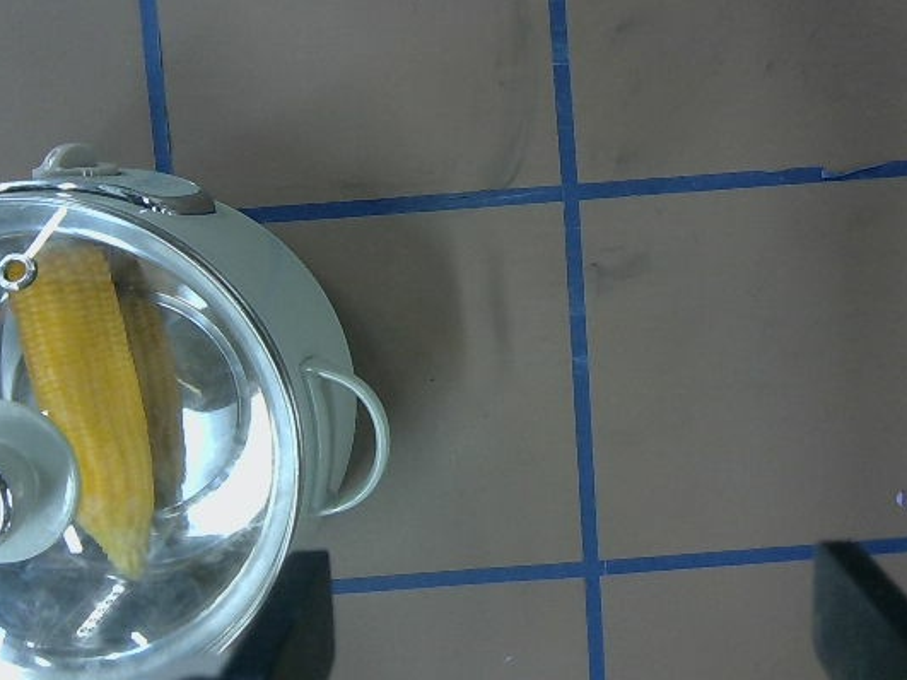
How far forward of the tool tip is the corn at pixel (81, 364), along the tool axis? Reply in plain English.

Measured along the approach axis, the fingertips are short of the corn at pixel (81, 364) by 0.230 m.

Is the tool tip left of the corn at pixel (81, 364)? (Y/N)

N.

